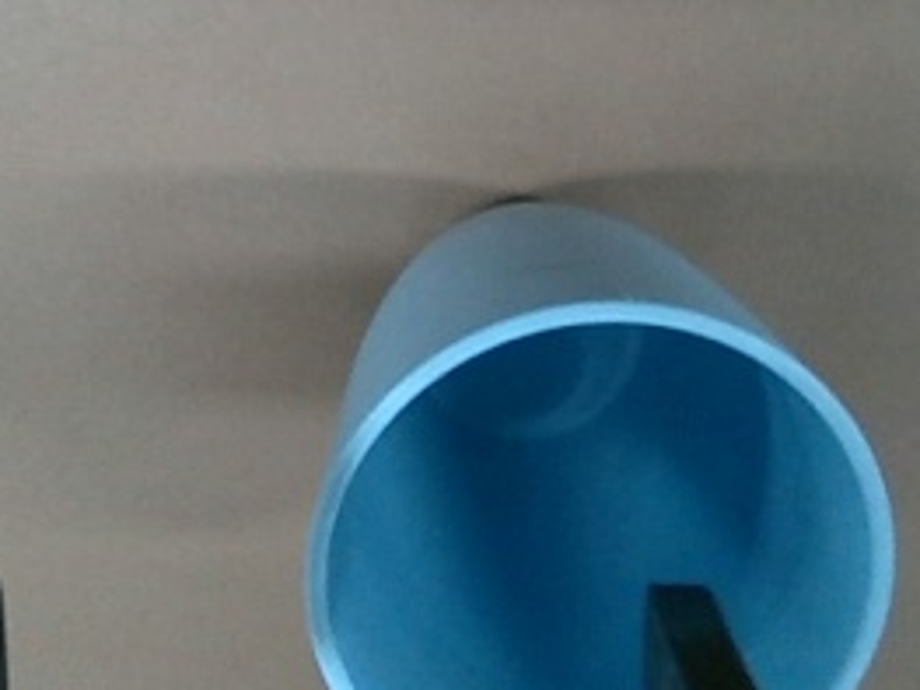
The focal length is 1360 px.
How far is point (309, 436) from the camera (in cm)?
28.0
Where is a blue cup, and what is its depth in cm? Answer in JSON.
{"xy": [578, 429], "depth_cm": 27.6}
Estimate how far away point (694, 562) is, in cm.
22.7
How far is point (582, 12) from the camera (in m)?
0.262
